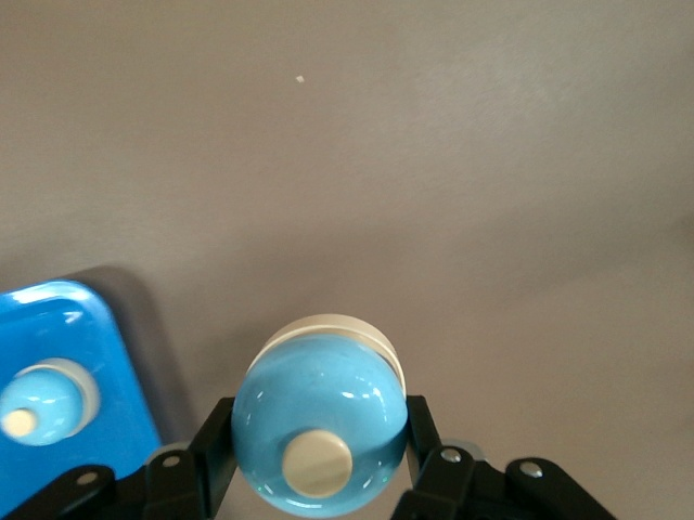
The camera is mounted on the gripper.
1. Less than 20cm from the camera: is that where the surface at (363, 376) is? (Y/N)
Y.
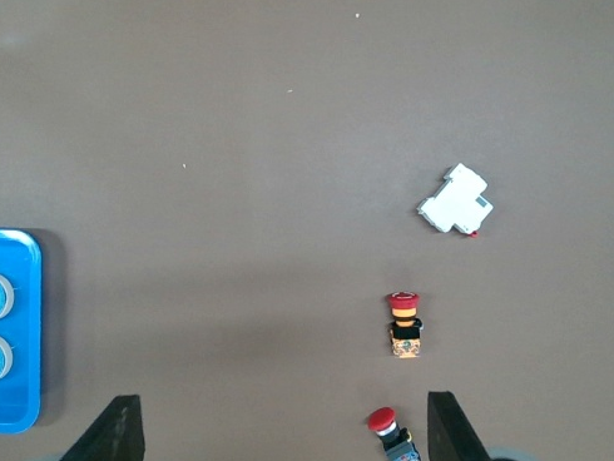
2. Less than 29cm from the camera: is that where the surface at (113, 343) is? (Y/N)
N.
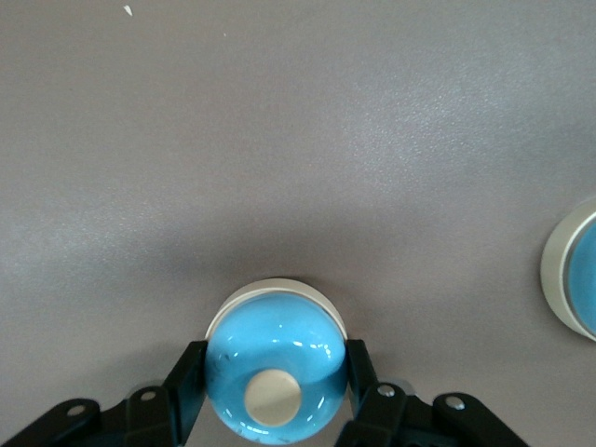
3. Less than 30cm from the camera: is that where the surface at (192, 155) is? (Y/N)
Y.
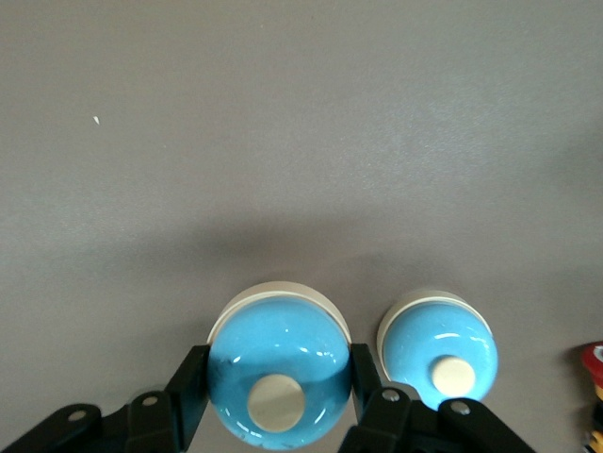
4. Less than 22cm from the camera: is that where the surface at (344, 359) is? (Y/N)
Y.
